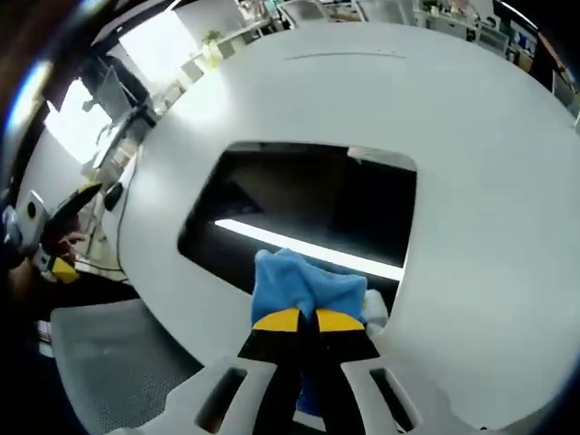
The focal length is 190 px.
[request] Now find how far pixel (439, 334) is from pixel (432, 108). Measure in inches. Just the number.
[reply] 10.0
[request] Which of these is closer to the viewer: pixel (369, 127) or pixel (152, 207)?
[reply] pixel (369, 127)
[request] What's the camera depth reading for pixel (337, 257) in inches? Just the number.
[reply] 5.4
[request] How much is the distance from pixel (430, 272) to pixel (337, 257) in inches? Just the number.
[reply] 2.9
